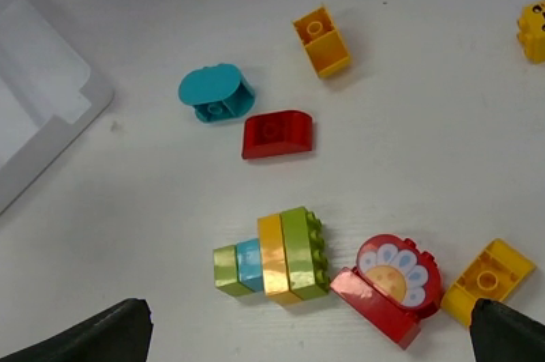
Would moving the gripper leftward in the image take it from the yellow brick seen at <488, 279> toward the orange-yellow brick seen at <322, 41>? yes
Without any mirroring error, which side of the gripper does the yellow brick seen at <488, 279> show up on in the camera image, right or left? right
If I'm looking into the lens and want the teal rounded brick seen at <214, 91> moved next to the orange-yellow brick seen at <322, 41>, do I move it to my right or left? left
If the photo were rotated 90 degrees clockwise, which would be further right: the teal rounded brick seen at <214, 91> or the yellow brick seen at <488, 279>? the teal rounded brick
